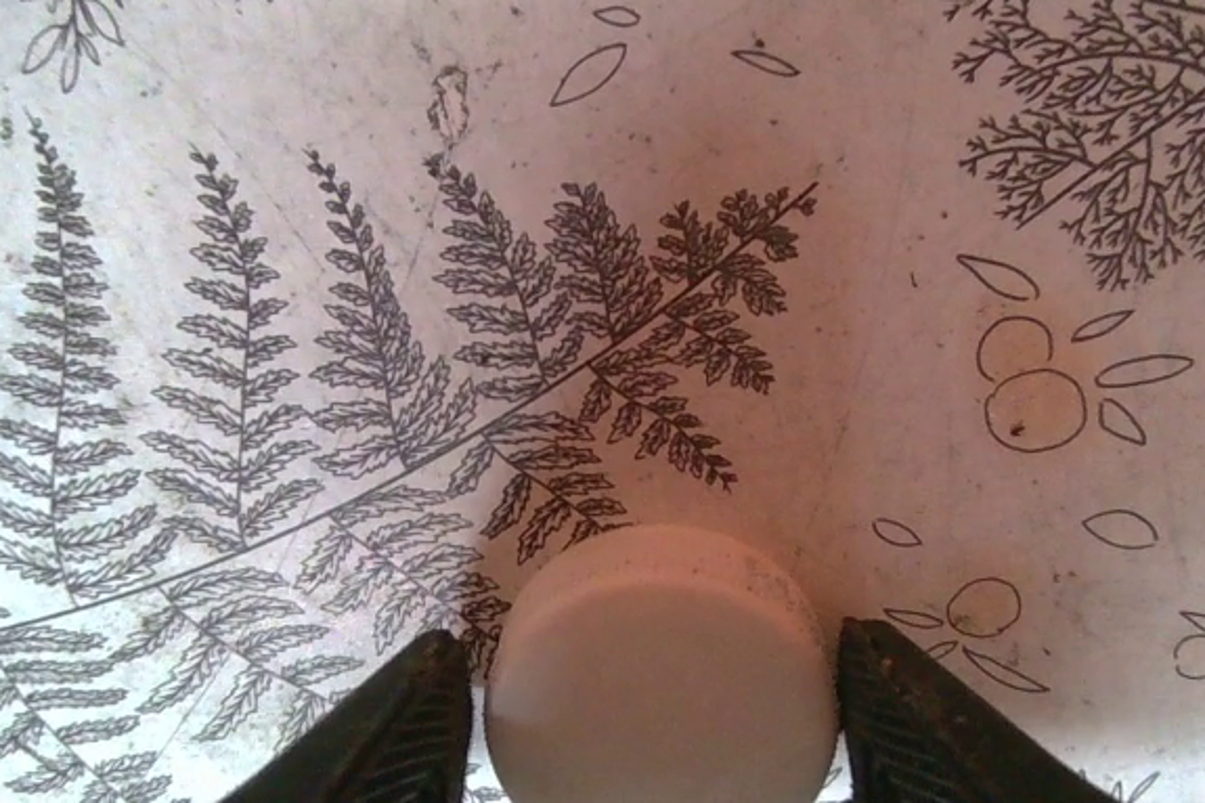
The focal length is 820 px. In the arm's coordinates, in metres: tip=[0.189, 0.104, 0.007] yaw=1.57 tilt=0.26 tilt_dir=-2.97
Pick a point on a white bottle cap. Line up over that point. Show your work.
White bottle cap: at (659, 711)
Where the gripper would land: (655, 666)
Gap right in the image ≈ 0.001 m
Gap up in the image ≈ -0.001 m
Image right, in the arm's axes = (cos(yaw), sin(yaw)) = (cos(1.57), sin(1.57)) = (0.001, 1.000)
Image up, in the arm's axes = (-sin(yaw), cos(yaw)) = (-1.000, 0.001)
Move = gap right * image right + gap up * image up = 0.001 * (0.001, 1.000) + (-0.001) * (-1.000, 0.001) = (0.001, 0.001) m
Target = tip + move = (0.189, 0.104) + (0.001, 0.001) = (0.190, 0.105) m
Length of the move = sqrt(0.001^2 + 0.001^2) = 0.001 m
Lined up already (within 0.02 m)? 0.001 < 0.02, so yes
